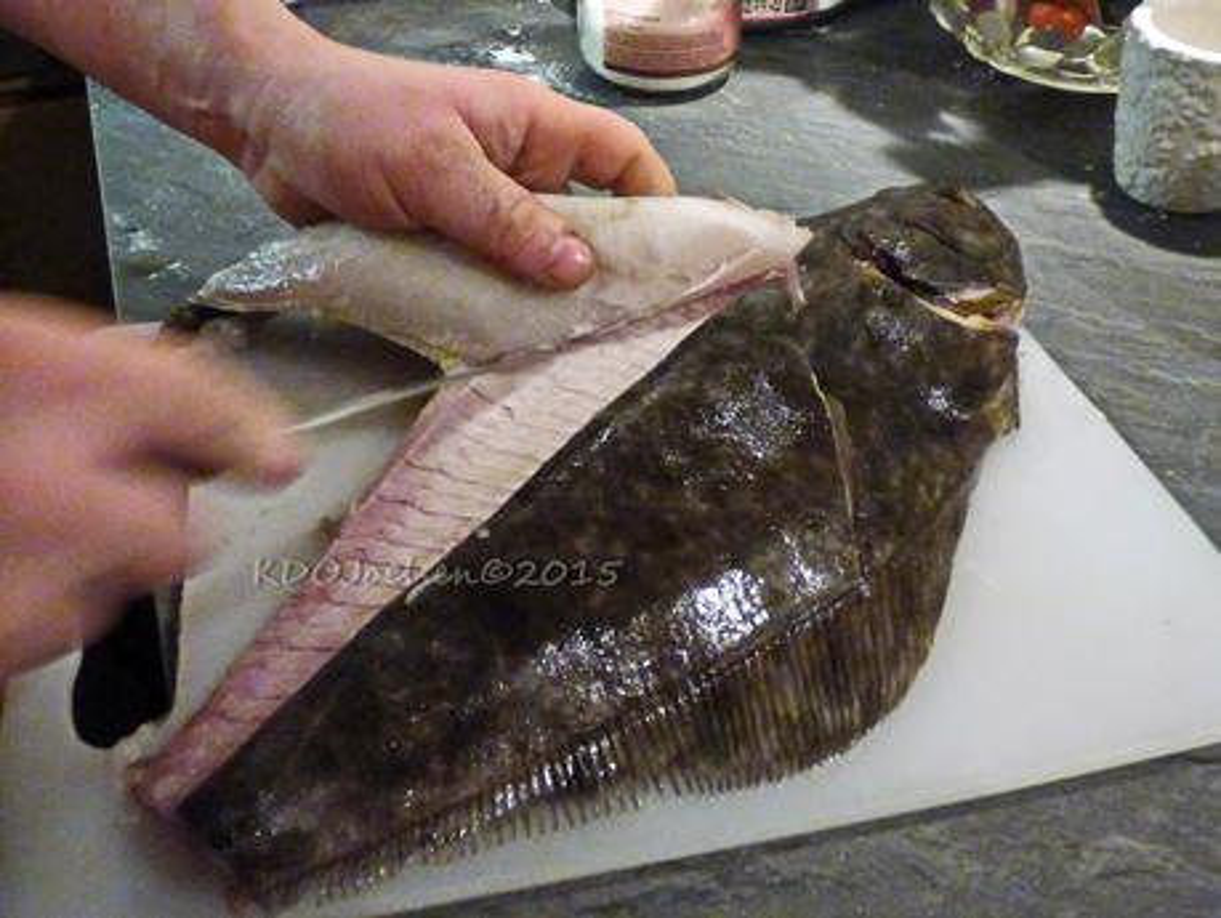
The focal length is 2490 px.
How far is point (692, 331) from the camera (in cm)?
104.0
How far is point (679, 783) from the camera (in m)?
0.931
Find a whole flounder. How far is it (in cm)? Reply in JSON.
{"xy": [663, 578], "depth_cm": 93.6}
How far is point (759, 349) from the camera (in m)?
1.020
